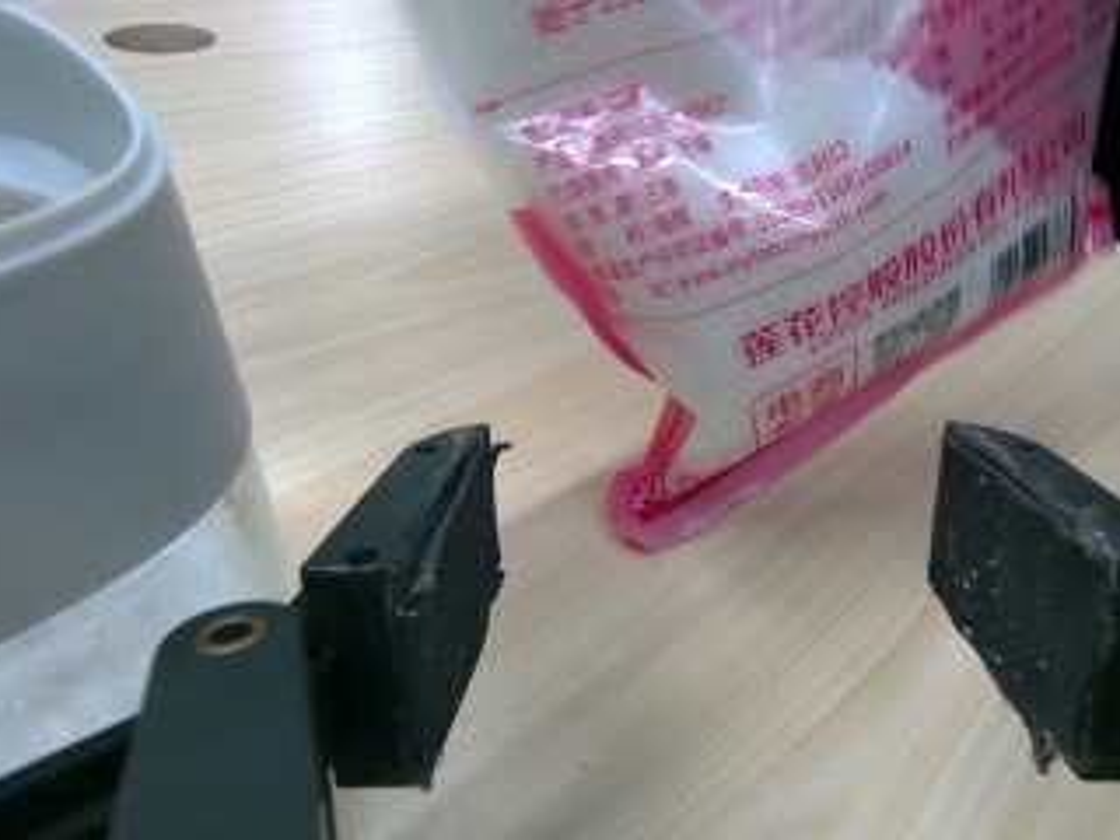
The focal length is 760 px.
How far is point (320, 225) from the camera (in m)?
0.262
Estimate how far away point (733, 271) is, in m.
0.143
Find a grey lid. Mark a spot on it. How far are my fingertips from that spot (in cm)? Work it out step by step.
Where the fingertips would meet: pixel (722, 470), depth ≈ 11.4 cm
Grey lid: pixel (82, 414), depth ≈ 6.6 cm
Forward = object depth − fingertip depth = 6.6 − 11.4 = -4.8 cm
Right of the fingertips ≈ -6.0 cm
Down from the fingertips ≈ -0.8 cm
Straight-line distance = √(forward² + right² + down²) = √((-4.8)² + (-6.0)² + (-0.8)²) = 7.7 cm
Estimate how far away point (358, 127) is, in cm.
32.7
